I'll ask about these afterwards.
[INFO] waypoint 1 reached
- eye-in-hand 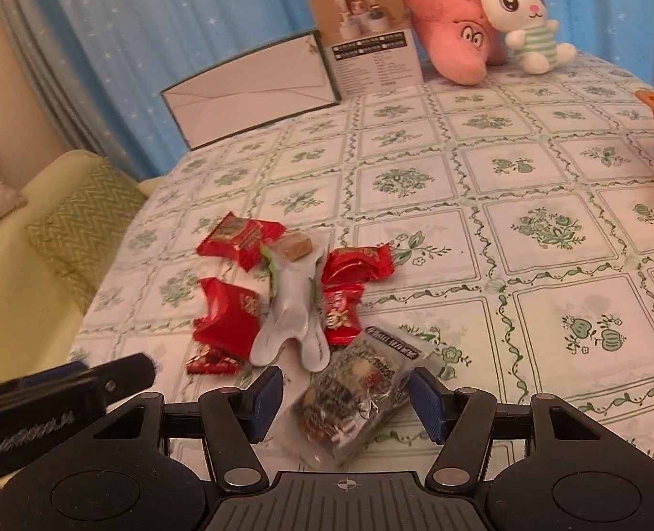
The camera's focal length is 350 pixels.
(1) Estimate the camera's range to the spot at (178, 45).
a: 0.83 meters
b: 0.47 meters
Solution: a
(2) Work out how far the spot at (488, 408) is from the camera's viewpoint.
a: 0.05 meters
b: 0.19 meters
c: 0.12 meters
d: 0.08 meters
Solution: d
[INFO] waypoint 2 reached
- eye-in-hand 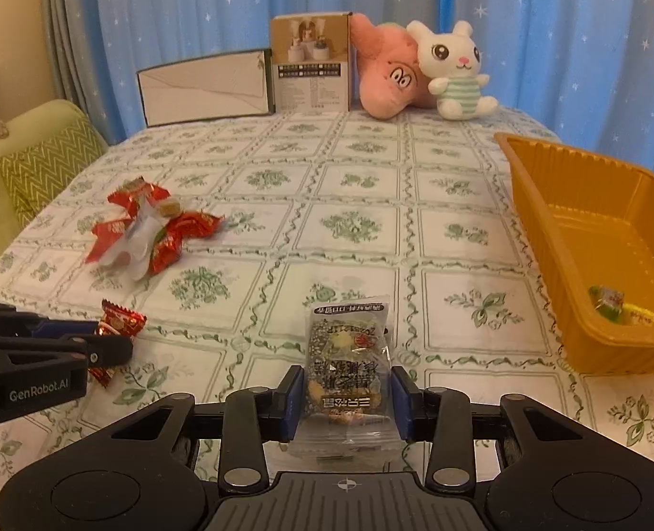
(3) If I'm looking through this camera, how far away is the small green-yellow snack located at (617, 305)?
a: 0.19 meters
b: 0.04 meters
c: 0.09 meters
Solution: a
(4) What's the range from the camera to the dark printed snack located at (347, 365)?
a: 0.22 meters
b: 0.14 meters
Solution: b
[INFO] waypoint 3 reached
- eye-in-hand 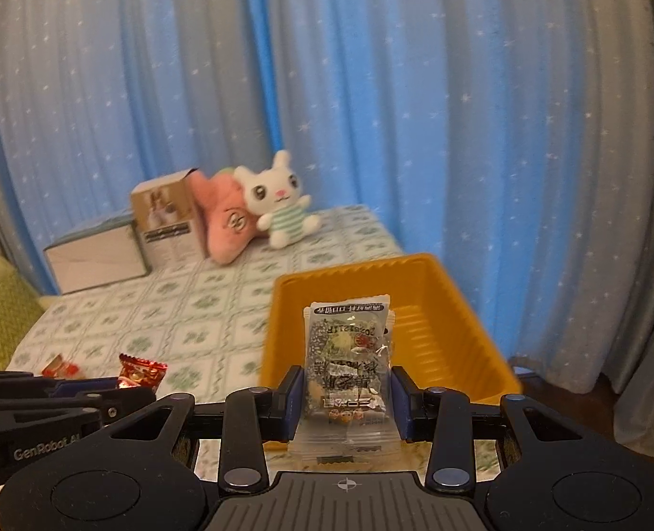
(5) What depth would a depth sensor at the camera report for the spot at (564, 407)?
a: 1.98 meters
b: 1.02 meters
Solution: b
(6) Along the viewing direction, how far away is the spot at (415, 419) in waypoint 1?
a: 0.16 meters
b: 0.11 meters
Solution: a
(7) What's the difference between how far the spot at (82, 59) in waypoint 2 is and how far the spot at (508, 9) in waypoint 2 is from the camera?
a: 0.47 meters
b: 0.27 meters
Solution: a
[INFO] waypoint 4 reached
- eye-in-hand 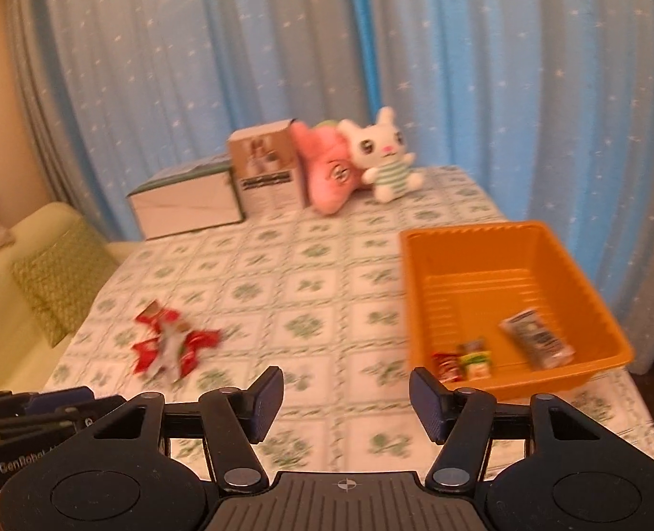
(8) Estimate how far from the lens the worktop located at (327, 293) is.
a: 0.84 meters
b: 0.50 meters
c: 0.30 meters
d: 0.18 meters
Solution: b
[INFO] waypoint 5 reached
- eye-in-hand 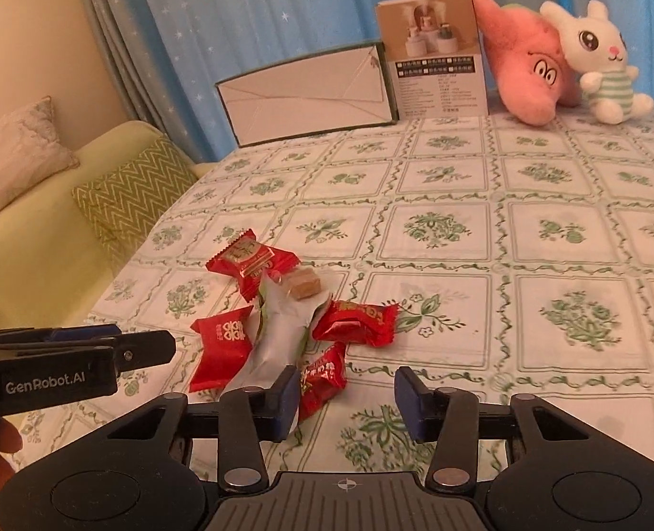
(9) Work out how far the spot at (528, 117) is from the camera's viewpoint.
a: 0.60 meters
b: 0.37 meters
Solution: b
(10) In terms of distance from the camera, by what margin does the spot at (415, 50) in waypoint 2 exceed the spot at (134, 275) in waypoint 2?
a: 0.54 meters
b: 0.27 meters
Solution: b
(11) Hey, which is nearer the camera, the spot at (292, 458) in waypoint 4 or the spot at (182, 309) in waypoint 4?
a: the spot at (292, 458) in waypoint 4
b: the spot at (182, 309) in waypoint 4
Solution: a
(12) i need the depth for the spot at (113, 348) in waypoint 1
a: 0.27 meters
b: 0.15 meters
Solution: a
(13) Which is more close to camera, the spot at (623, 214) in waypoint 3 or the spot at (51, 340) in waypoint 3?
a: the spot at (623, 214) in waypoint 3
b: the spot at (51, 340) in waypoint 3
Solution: b
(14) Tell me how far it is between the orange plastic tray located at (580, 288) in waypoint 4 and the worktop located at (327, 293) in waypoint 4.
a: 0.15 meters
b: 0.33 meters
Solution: b
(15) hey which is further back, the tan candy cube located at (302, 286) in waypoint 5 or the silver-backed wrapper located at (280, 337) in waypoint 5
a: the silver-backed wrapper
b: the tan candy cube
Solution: b
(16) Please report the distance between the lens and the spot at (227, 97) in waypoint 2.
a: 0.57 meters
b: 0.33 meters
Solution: a
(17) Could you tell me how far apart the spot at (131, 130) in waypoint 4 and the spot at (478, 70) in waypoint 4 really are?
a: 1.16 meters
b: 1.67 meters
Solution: a
